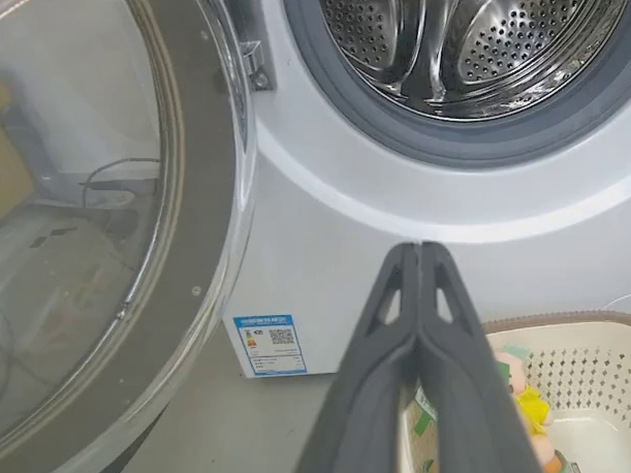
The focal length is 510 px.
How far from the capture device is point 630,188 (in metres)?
0.450

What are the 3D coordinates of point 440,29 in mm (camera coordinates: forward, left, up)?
(751, -188, 321)

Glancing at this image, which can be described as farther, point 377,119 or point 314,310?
point 314,310

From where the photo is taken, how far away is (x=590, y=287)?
0.522m

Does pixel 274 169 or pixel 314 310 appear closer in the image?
pixel 274 169

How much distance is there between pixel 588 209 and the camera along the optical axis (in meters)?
0.471

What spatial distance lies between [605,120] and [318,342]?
0.410 m

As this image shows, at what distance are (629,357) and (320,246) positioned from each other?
1.179 feet

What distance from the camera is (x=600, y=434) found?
53.5 cm

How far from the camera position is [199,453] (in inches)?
25.61

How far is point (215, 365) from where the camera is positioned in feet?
2.487

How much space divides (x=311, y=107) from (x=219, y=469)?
1.426 ft

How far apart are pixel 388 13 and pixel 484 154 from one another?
38.8cm

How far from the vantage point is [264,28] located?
0.432 m

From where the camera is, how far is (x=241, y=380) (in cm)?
72.7

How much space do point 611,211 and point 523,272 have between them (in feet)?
0.374

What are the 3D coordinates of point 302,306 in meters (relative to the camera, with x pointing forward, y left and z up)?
(0.594, 0.015, -0.080)

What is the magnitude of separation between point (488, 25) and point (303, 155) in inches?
16.70

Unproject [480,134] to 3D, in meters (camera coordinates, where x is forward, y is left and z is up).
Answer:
(0.473, -0.159, 0.100)

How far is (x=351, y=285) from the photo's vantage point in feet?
1.852
